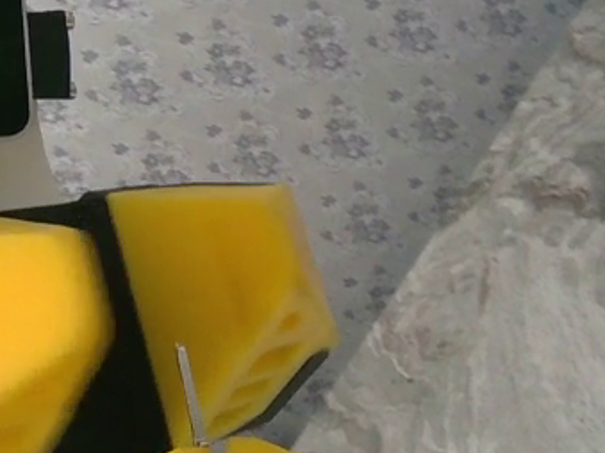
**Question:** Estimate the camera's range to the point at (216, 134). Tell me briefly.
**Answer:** The camera is separated from the point at (216, 134) by 25.3 in.

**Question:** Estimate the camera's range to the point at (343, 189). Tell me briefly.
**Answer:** The camera is separated from the point at (343, 189) by 26.8 in.

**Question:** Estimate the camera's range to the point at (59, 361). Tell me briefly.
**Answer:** The camera is separated from the point at (59, 361) by 3.3 in.

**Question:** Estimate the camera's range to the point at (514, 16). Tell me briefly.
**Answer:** The camera is separated from the point at (514, 16) by 26.7 in.

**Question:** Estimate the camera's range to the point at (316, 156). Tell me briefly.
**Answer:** The camera is separated from the point at (316, 156) by 26.3 in.

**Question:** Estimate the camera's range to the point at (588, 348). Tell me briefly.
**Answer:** The camera is separated from the point at (588, 348) by 16.3 in.

